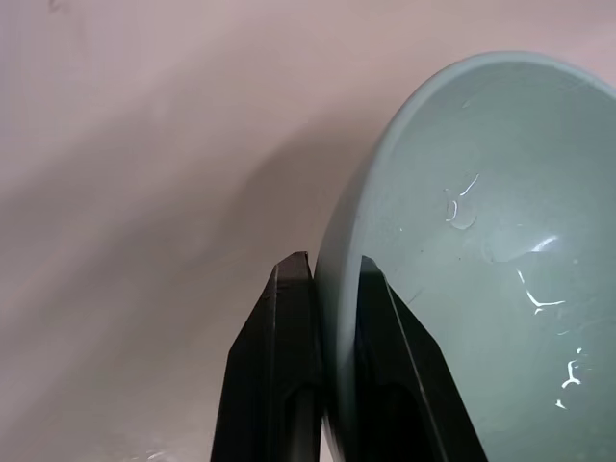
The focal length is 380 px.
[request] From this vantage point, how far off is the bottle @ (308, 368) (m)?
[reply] not visible
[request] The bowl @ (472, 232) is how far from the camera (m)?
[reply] about 0.138 m
